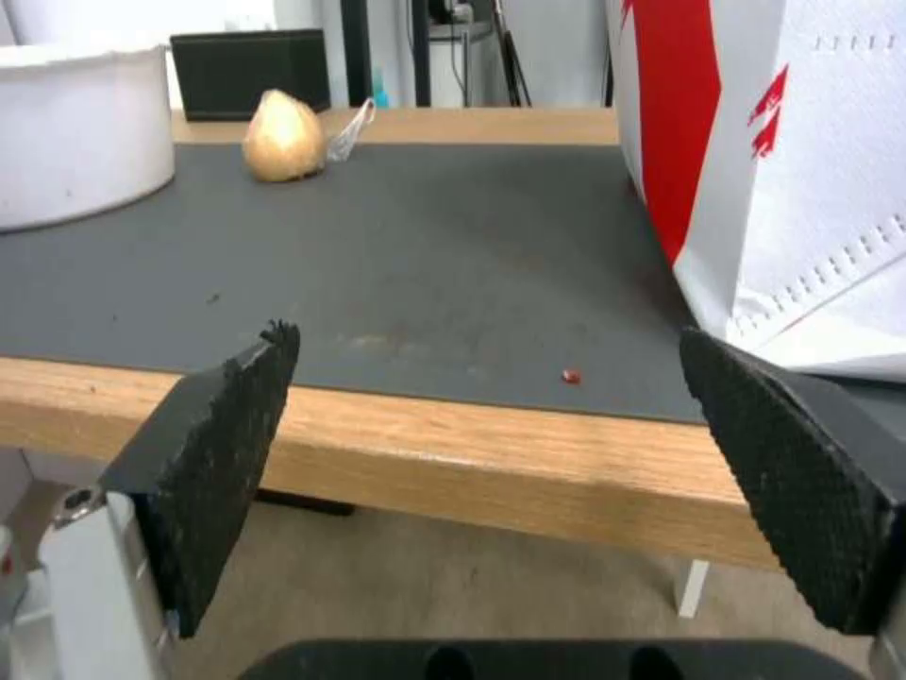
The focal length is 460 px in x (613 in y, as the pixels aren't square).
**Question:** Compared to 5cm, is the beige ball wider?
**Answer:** yes

